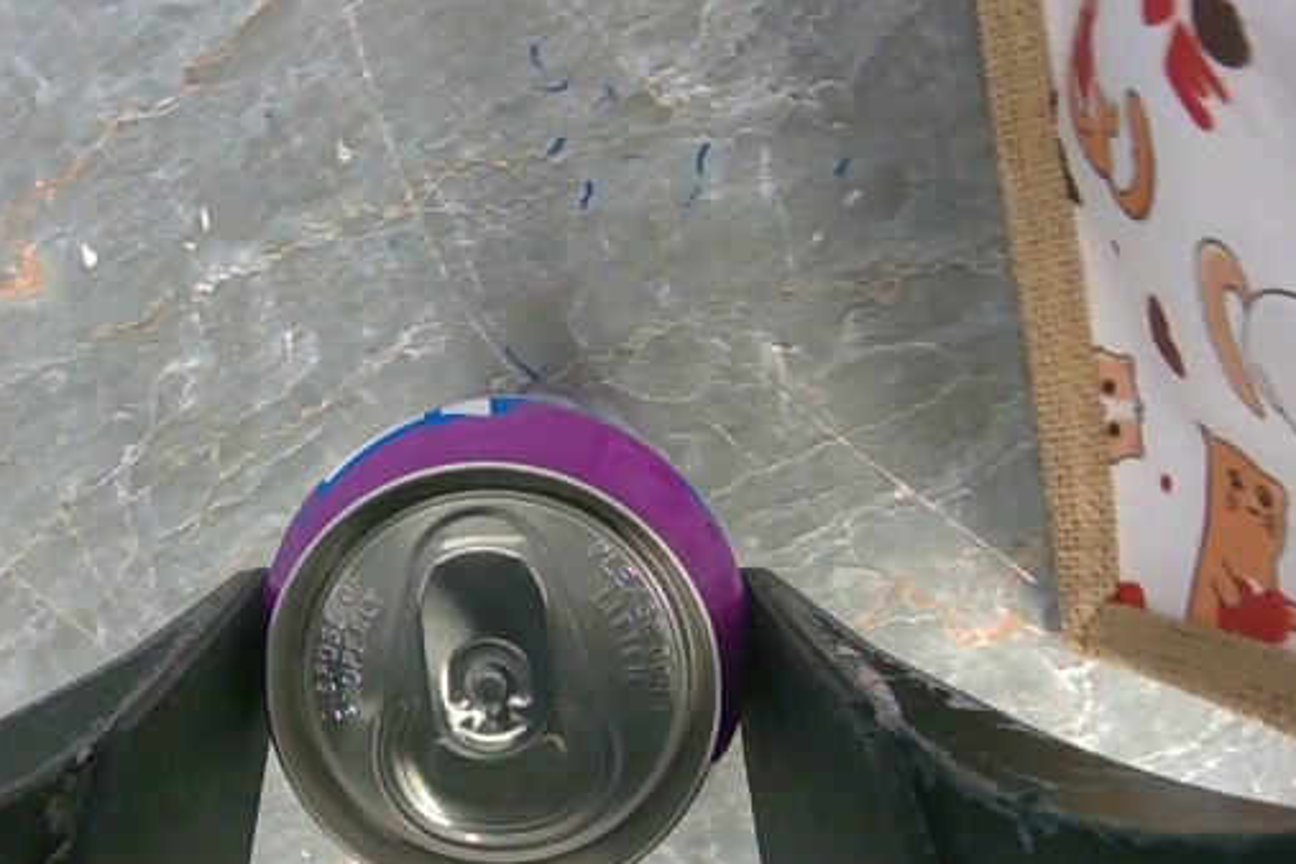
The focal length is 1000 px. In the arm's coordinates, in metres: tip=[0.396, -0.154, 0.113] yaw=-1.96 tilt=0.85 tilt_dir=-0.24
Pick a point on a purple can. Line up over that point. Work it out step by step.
Purple can: at (497, 671)
Spot straight below the gripper: (505, 591)
Offset right in the image ≈ 0.005 m
Offset up in the image ≈ -0.003 m
Image right, in the arm's axes = (cos(yaw), sin(yaw)) = (cos(-1.96), sin(-1.96)) = (-0.379, -0.925)
Image up, in the arm's axes = (-sin(yaw), cos(yaw)) = (0.925, -0.379)
Move = offset right × image right + offset up × image up = 0.005 × (-0.379, -0.925) + (-0.003) × (0.925, -0.379) = (-0.005, -0.003) m
Target = tip + move = (0.396, -0.154) + (-0.005, -0.003) = (0.391, -0.157) m
Length of the move = √((-0.005)² + (-0.003)²) = 0.006 m
Already lined up (within 0.02 m)? 0.006 < 0.02, so yes
